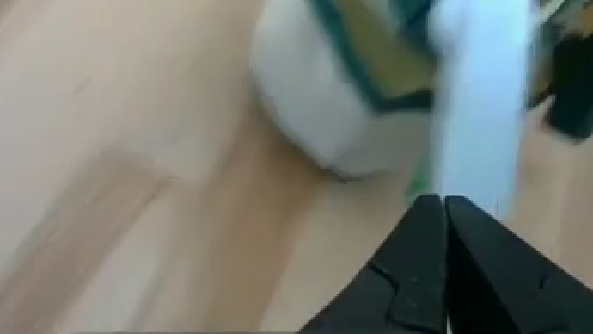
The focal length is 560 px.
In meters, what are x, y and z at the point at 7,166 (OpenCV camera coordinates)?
(-0.100, -0.001, 0.216)

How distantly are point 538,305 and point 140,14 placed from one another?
22.7cm

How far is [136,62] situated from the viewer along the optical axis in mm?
243

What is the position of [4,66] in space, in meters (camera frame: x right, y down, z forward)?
(-0.108, -0.038, 0.227)

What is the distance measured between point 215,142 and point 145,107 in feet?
0.101

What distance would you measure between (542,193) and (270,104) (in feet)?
0.519

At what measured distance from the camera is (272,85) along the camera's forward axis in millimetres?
225

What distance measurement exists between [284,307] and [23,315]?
8.8 centimetres

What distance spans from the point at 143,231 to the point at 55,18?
94 millimetres

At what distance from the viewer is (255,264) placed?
23.1cm

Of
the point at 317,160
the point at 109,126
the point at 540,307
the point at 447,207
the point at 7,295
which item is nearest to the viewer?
the point at 540,307

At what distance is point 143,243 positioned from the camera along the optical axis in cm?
22.1

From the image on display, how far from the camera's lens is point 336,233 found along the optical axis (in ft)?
0.805

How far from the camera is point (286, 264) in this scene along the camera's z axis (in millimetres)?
234

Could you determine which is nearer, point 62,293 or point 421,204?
point 421,204

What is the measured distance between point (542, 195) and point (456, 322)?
22.7 centimetres

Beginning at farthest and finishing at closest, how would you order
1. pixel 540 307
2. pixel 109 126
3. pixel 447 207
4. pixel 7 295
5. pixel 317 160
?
1. pixel 317 160
2. pixel 109 126
3. pixel 7 295
4. pixel 447 207
5. pixel 540 307

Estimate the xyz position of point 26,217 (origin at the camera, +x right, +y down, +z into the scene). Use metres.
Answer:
(-0.091, 0.017, 0.212)

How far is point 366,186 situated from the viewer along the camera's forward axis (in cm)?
25.7

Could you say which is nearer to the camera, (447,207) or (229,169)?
(447,207)

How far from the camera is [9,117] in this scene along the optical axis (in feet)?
0.726

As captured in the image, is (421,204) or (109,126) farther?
(109,126)

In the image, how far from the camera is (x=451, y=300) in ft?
0.291
